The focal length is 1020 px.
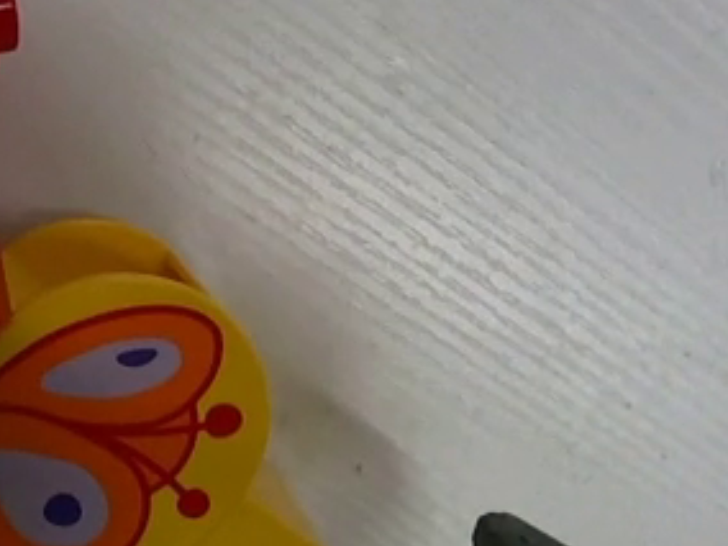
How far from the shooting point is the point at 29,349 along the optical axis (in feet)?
0.371

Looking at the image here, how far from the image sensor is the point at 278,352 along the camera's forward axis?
6.31 inches

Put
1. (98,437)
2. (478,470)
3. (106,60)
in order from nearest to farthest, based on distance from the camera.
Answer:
(98,437)
(106,60)
(478,470)

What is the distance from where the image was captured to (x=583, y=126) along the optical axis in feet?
0.547

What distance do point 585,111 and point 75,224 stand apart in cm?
8.0

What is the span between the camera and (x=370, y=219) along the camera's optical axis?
161 millimetres

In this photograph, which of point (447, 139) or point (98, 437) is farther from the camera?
point (447, 139)

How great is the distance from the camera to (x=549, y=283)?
0.169m

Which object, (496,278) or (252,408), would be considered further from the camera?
(496,278)

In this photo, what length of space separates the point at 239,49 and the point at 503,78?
1.59 inches

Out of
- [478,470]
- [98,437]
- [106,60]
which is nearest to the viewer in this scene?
[98,437]

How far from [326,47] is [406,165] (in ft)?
0.070

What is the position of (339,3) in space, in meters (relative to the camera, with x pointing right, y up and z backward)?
(-0.004, 0.039, -0.156)

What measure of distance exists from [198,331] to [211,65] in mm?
48

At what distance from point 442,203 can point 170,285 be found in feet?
0.184

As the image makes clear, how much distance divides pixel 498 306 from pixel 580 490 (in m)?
0.036

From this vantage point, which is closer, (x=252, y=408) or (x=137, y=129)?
(x=252, y=408)

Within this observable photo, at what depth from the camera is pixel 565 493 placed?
0.175 meters

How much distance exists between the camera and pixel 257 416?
0.415 feet

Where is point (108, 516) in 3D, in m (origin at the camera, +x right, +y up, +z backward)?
(-0.031, -0.029, -0.118)

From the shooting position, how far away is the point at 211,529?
0.125m

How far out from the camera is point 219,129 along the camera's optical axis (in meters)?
0.154

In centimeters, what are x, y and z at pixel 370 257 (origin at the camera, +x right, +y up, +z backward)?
(0.1, 0.2, -16.2)
